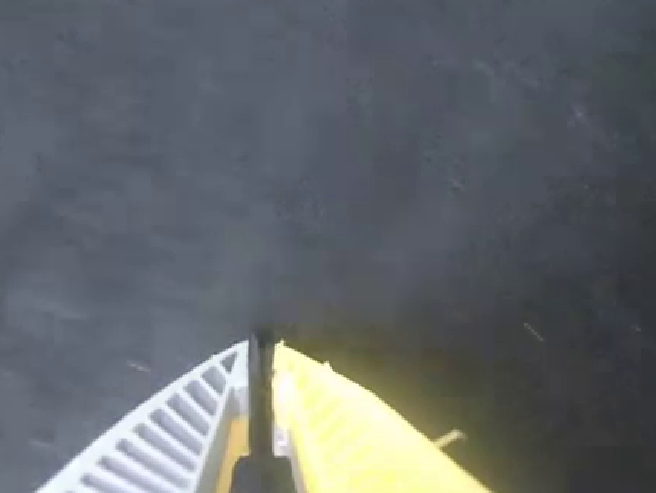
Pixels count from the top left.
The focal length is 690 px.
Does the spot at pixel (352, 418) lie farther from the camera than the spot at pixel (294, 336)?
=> No
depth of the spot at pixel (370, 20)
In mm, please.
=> 119
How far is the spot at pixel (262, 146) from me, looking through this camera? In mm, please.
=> 122
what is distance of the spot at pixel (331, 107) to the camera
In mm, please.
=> 121
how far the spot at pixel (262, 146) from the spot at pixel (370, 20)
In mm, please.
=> 28
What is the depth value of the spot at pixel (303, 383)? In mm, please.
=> 114
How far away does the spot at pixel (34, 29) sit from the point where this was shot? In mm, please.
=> 121
